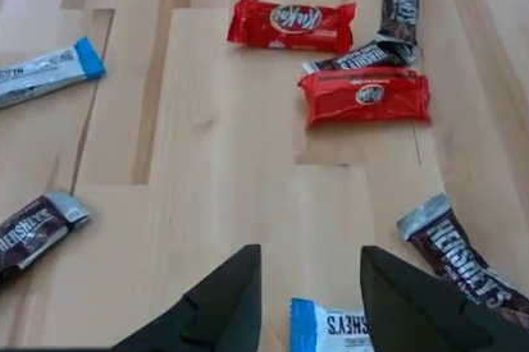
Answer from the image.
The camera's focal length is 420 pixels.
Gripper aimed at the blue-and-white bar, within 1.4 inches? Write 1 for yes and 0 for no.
0
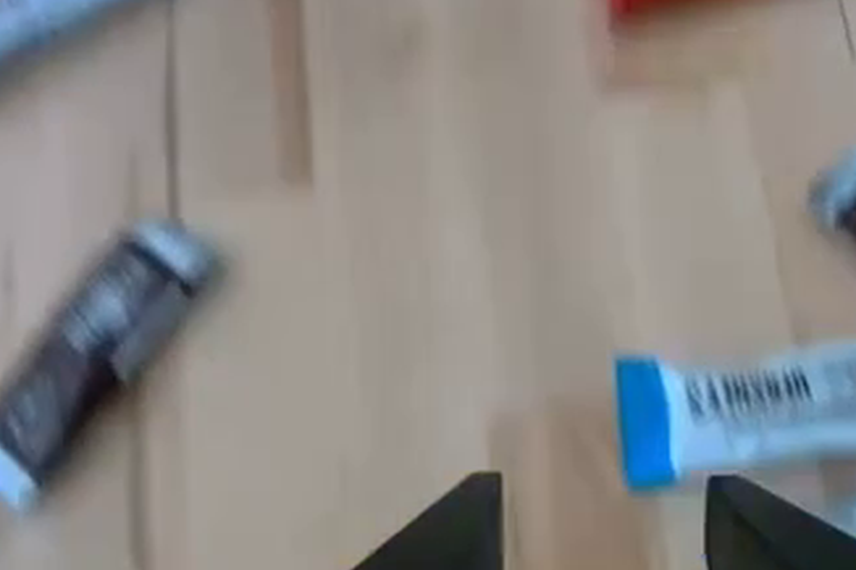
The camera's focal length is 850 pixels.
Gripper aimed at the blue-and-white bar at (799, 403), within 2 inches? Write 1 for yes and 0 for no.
0
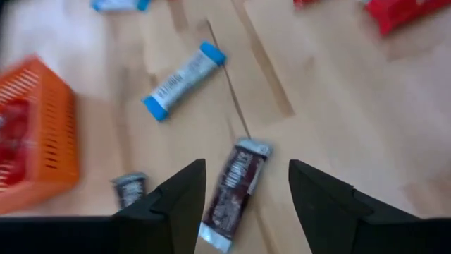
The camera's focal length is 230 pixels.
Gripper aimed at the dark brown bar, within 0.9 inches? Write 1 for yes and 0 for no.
0
